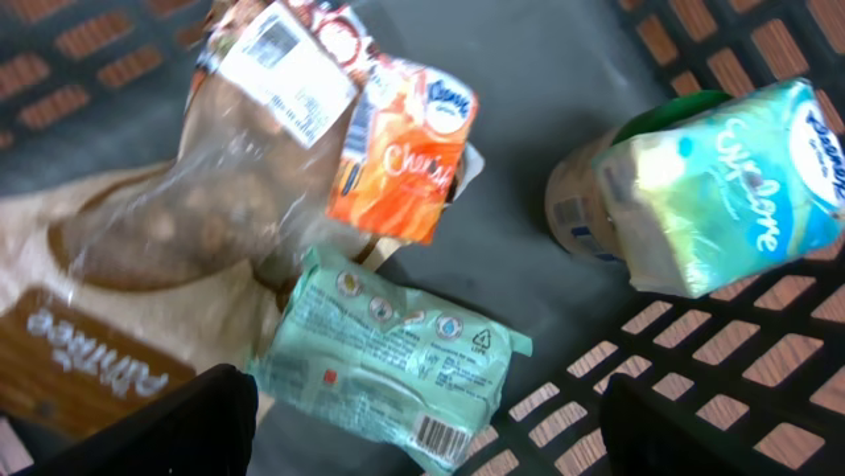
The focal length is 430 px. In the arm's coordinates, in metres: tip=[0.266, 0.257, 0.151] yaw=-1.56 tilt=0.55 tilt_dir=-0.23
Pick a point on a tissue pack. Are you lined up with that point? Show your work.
Tissue pack: pixel (720, 185)
Where the gripper would land: (389, 329)
Gap right in the picture: about 0.096 m
Gap up in the picture: about 0.053 m
Picture right, in the arm's axes = (cos(yaw), sin(yaw)) = (cos(-1.56), sin(-1.56)) = (0.011, -1.000)
Picture up, in the arm's axes = (-sin(yaw), cos(yaw)) = (1.000, 0.011)
Move = gap right * picture right + gap up * picture up = 0.096 * (0.011, -1.000) + 0.053 * (1.000, 0.011) = (0.054, -0.095) m
New position = tip + move = (0.266, 0.257) + (0.054, -0.095) = (0.320, 0.162) m
Length of the move = sqrt(0.054^2 + (-0.095)^2) = 0.109 m
Lined up (within 0.02 m)? 0.109 >= 0.02, so no
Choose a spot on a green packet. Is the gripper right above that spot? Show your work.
Green packet: pixel (395, 351)
Where the gripper would land: (389, 329)
Gap right in the picture: about 0.003 m
Gap up in the picture: about -0.010 m
Picture right, in the arm's axes = (cos(yaw), sin(yaw)) = (cos(-1.56), sin(-1.56)) = (0.011, -1.000)
Picture up, in the arm's axes = (-sin(yaw), cos(yaw)) = (1.000, 0.011)
Move = gap right * picture right + gap up * picture up = 0.003 * (0.011, -1.000) + (-0.010) * (1.000, 0.011) = (-0.010, -0.003) m
New position = tip + move = (0.266, 0.257) + (-0.010, -0.003) = (0.256, 0.254) m
Length of the move = sqrt((-0.010)^2 + (-0.003)^2) = 0.010 m
Lined up (within 0.02 m)? 0.010 < 0.02, so yes
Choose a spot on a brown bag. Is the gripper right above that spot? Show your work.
Brown bag: pixel (145, 251)
Where the gripper would land: (389, 329)
Gap right in the picture: about -0.102 m
Gap up in the picture: about 0.034 m
Picture right, in the arm's axes = (cos(yaw), sin(yaw)) = (cos(-1.56), sin(-1.56)) = (0.011, -1.000)
Picture up, in the arm's axes = (-sin(yaw), cos(yaw)) = (1.000, 0.011)
Move = gap right * picture right + gap up * picture up = -0.102 * (0.011, -1.000) + 0.034 * (1.000, 0.011) = (0.033, 0.102) m
New position = tip + move = (0.266, 0.257) + (0.033, 0.102) = (0.299, 0.359) m
Length of the move = sqrt(0.033^2 + 0.102^2) = 0.107 m
Lined up (within 0.02 m)? 0.107 >= 0.02, so no
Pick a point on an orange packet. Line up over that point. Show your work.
Orange packet: pixel (402, 158)
Where the gripper would land: (389, 329)
Gap right in the picture: about 0.003 m
Gap up in the picture: about 0.073 m
Picture right, in the arm's axes = (cos(yaw), sin(yaw)) = (cos(-1.56), sin(-1.56)) = (0.011, -1.000)
Picture up, in the arm's axes = (-sin(yaw), cos(yaw)) = (1.000, 0.011)
Move = gap right * picture right + gap up * picture up = 0.003 * (0.011, -1.000) + 0.073 * (1.000, 0.011) = (0.073, -0.002) m
New position = tip + move = (0.266, 0.257) + (0.073, -0.002) = (0.339, 0.255) m
Length of the move = sqrt(0.073^2 + (-0.002)^2) = 0.073 m
Lined up before moving (within 0.02 m)? 0.073 >= 0.02, so no
